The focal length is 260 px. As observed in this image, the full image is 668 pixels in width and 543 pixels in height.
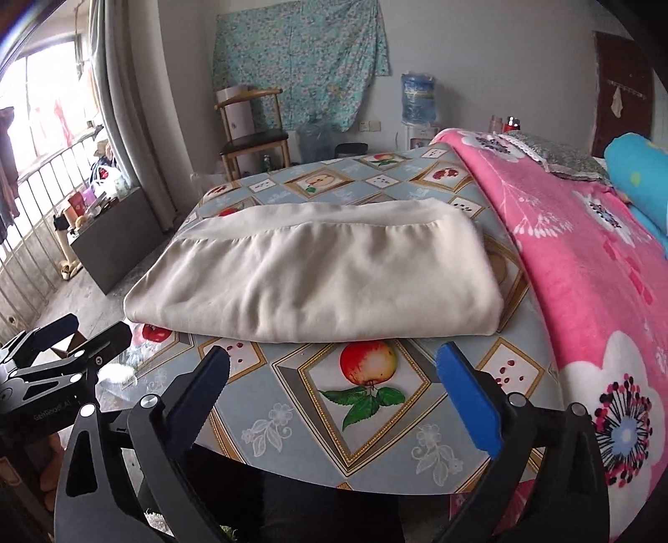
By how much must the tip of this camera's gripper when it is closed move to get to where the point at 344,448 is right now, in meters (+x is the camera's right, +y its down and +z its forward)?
(0.011, 0.108, 0.052)

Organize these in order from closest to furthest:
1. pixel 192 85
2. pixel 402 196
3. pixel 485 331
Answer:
1. pixel 485 331
2. pixel 402 196
3. pixel 192 85

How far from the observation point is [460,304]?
0.230 meters

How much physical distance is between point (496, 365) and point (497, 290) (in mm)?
77

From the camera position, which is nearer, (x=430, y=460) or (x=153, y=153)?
(x=430, y=460)

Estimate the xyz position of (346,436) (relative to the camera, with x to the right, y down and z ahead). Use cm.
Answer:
(1.4, 13.7, 18.9)

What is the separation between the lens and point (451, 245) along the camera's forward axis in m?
0.308

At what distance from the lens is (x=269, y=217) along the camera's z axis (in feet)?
1.300

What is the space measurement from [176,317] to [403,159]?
65.3 centimetres

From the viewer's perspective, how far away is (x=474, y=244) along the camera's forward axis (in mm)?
280

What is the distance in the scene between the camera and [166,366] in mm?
249

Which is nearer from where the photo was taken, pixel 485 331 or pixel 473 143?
pixel 485 331

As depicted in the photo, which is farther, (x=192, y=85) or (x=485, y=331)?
(x=192, y=85)

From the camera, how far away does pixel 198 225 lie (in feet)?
1.443

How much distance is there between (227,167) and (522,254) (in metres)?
1.458

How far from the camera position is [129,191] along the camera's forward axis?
1128 millimetres

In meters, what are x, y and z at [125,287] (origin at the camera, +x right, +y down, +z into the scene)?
(-1.162, 0.065, 1.114)

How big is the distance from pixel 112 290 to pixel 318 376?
155.1cm

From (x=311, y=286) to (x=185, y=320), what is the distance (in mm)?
156

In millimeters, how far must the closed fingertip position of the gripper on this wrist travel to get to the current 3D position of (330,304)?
126

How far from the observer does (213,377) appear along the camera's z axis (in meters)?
0.093

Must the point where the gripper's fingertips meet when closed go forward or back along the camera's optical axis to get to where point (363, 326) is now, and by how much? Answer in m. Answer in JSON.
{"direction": "forward", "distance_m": 0.106}

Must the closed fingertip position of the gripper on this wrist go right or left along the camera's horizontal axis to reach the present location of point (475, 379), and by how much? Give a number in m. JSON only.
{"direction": "right", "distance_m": 0.051}

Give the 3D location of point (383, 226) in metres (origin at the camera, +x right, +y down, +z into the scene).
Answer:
(0.073, -0.069, 0.346)

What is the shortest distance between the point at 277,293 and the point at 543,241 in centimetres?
40.4

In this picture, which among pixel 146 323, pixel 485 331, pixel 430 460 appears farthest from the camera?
pixel 146 323

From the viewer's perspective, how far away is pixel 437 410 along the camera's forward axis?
0.193m
